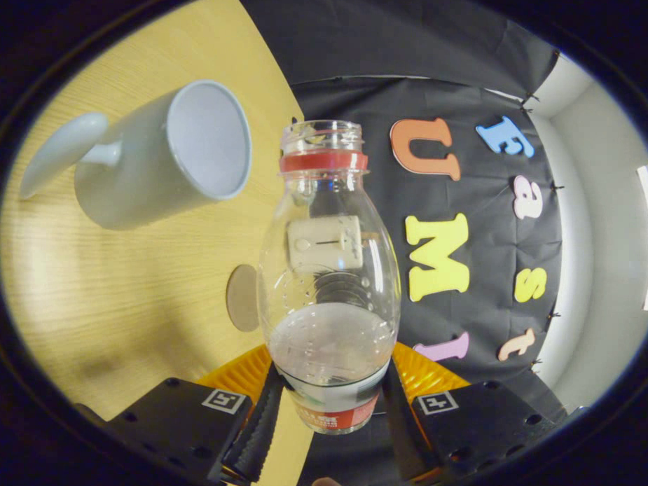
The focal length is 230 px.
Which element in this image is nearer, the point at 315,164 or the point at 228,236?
the point at 315,164

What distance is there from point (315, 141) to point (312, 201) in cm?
2.7

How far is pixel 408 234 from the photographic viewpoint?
805 mm

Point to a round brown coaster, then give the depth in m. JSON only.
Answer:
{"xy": [242, 298], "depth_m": 0.343}

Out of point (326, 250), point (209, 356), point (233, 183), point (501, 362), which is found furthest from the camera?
point (501, 362)

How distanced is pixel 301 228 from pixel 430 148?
97.1 centimetres

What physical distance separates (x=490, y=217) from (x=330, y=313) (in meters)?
1.028

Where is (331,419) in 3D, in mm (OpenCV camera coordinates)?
(3, 117, 94)

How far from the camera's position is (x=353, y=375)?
0.082m

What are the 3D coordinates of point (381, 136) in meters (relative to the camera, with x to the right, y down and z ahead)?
(0.227, -0.501, 0.819)

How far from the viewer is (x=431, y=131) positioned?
81.4 cm

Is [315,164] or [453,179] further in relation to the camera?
[453,179]

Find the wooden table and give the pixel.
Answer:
[109,293]

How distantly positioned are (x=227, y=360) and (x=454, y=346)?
0.937m

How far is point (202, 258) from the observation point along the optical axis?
26.9cm

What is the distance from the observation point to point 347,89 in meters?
0.829

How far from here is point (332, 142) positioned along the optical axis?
7.9 centimetres

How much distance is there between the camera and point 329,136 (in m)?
0.079

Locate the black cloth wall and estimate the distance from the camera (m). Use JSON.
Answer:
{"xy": [480, 223], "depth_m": 0.802}

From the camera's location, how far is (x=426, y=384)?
76 millimetres

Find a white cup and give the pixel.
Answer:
(157, 156)

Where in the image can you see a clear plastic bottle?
(328, 273)
